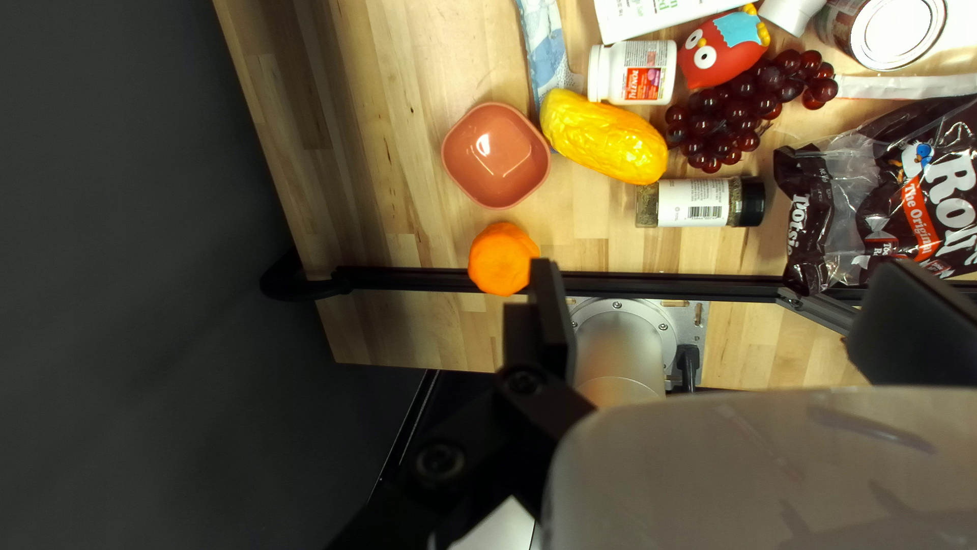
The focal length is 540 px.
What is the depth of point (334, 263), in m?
0.654
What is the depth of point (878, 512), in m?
0.062
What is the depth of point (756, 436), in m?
0.072
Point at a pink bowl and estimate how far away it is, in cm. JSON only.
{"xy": [495, 156], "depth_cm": 52.0}
